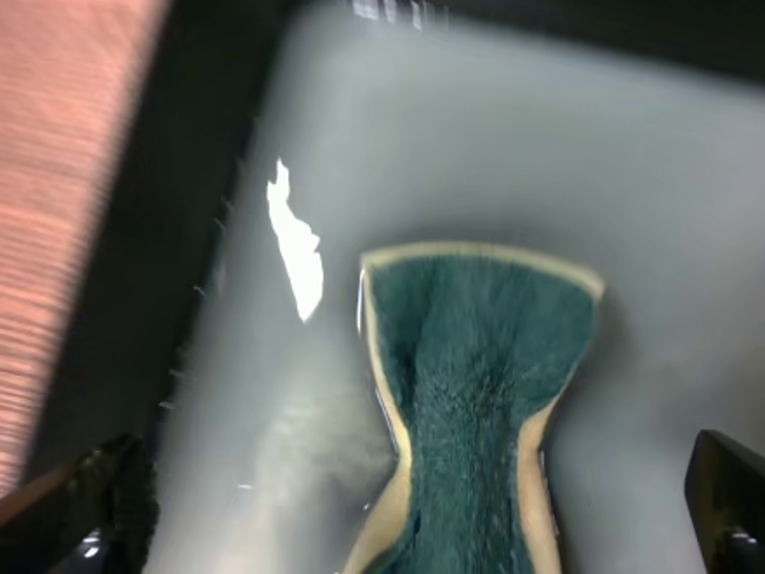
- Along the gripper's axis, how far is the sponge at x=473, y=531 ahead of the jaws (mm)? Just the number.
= 6
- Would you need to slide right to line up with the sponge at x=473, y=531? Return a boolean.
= true
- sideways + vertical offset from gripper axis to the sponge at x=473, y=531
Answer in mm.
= 11 right; 24 down
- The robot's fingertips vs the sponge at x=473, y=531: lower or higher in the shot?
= higher
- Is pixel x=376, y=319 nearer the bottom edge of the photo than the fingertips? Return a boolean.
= false
